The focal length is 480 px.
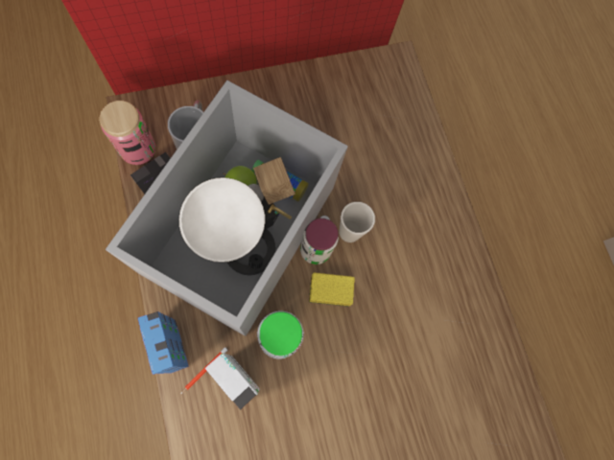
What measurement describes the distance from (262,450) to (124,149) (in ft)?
2.192

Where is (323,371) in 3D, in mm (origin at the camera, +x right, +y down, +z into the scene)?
(34, 290, 994)

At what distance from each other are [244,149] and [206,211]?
25.7 cm

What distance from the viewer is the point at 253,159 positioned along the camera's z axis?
3.631 ft

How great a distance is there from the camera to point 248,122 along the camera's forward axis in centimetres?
99.4

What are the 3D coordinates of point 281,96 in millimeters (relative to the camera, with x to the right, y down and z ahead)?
(-61, -320, 1160)

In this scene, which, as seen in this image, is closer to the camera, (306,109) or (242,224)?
(242,224)

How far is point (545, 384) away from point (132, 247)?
1.463m

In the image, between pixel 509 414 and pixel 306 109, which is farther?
pixel 306 109

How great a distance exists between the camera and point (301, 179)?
1062mm

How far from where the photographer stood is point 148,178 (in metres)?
1.048

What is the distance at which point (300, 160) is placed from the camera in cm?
102.8

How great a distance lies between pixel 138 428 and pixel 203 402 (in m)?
0.714

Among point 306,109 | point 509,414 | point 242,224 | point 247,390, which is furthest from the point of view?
point 306,109

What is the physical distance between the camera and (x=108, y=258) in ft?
5.470

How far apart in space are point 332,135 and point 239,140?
0.714 ft

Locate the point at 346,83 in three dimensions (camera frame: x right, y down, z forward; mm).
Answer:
(97, -357, 1182)

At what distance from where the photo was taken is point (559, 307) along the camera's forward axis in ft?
5.703

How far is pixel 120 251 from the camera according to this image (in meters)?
0.810

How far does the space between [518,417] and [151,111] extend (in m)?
1.043

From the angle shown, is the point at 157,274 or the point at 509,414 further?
the point at 509,414

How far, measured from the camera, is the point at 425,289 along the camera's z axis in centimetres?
105.6

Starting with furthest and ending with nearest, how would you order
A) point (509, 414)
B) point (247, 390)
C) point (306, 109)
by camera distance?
point (306, 109) > point (509, 414) > point (247, 390)
